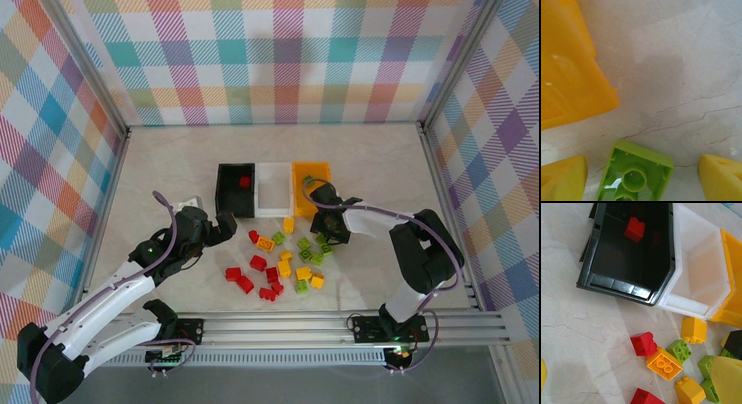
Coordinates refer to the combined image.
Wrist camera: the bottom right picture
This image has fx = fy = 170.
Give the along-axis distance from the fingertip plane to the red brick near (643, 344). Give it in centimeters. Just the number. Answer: 12.0
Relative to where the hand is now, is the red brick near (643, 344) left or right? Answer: right
